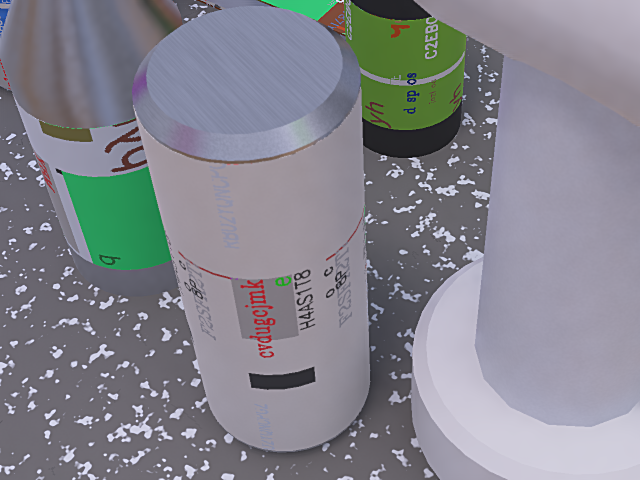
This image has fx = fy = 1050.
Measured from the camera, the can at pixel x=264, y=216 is 23.9 centimetres away.
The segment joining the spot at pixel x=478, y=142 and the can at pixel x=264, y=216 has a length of 18.9 centimetres.
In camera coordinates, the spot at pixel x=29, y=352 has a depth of 35.5 centimetres.
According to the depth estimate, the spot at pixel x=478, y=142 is 40.9 centimetres from the camera.
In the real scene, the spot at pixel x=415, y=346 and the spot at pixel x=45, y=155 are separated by 12.8 centimetres, point to point.
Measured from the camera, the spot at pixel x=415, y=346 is 31.0 centimetres away.
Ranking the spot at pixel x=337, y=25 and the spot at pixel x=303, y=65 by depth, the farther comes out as the spot at pixel x=337, y=25.
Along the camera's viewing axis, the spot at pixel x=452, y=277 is 32.5 centimetres out.
